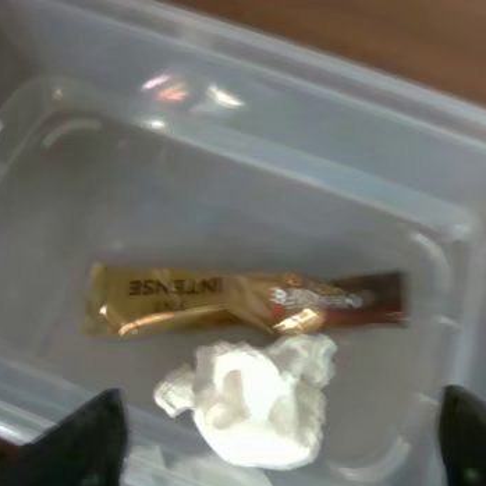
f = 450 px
<question>left/right distance from the fingertips to the brown-gold crinkled wrapper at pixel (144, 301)
Report lengths in centimeters. Roughly is fine.</question>
<answer>left by 8</answer>
<question>If the hand keeps moving straight where it points, how far until the fingertips are level with the white tissue? Report lengths in centimeters. Roughly is fine.</question>
<answer>8</answer>
<question>Tell me if the tool tip is pointed at the white tissue with no more than 3 centimeters of miss.</question>
<answer>nope</answer>
<question>Determine the axial distance between the fingertips and the brown-gold crinkled wrapper. Report lengths in centimeters. Roughly is fine.</question>
<answer>14</answer>
